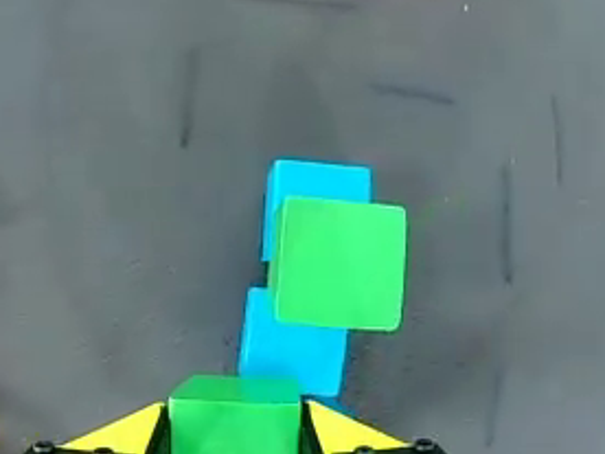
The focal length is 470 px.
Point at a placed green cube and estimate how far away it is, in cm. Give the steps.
Location: (340, 266)
Endpoints: (274, 258), (407, 270)
Apparent size = √((407 − 274)² + (270 − 258)²) = 134 px
Real size ≈ 3.1 cm
Distance = focal length × real size / apparent size = 470 × 3.1 / 134 = 10.9 cm
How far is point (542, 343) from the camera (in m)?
0.159
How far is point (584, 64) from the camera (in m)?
0.171
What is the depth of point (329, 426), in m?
0.088
